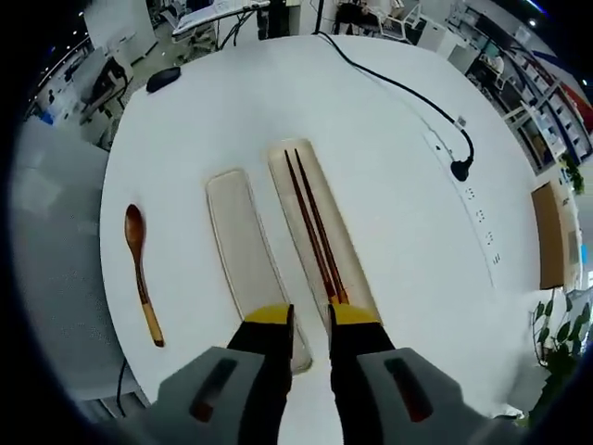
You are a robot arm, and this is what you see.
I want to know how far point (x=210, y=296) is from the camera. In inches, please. It's roughly 7 inches from the lens.
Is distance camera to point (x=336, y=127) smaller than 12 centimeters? no
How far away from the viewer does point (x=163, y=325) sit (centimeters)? Looks like 16 centimeters.
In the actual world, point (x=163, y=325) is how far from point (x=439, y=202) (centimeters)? I'd say 40 centimeters.
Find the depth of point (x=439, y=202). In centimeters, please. Roughly 23 centimeters from the viewpoint.
